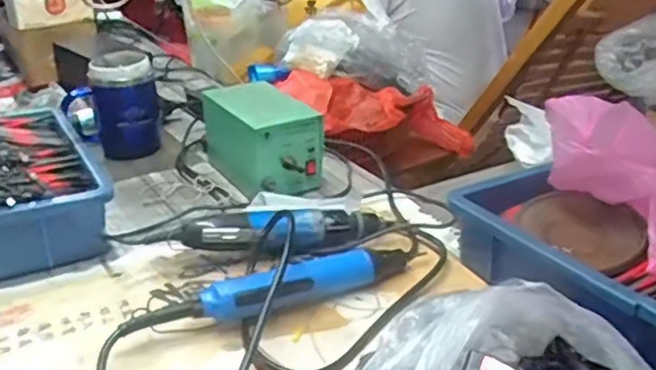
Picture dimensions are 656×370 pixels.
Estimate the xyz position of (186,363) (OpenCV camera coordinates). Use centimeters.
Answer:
(-11.4, 14.4, 52.1)

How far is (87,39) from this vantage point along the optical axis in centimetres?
113.6

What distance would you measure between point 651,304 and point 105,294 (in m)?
0.45

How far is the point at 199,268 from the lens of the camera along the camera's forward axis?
2.080 ft

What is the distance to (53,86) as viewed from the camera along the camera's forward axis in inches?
38.42

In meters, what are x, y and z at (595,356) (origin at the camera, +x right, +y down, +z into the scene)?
(0.183, 0.118, 0.444)

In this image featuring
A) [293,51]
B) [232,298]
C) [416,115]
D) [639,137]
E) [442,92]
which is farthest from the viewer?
[442,92]

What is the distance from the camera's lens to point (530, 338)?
460 millimetres

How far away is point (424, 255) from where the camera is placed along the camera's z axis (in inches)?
25.82

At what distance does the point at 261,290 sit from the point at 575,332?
0.802ft

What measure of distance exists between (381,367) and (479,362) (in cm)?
13.9

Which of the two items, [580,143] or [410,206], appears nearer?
[580,143]

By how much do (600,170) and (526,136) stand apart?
233mm

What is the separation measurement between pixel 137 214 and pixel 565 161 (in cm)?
45.8

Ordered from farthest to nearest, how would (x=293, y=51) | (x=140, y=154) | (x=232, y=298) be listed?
(x=293, y=51)
(x=140, y=154)
(x=232, y=298)

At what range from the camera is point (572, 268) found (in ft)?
1.69

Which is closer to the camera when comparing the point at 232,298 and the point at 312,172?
the point at 232,298

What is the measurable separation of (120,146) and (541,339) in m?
0.61

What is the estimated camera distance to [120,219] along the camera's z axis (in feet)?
2.38

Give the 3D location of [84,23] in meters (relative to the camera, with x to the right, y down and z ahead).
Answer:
(-0.427, -0.283, 1.134)

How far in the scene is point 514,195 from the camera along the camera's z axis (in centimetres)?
66.4

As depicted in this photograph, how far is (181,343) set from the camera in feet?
1.76
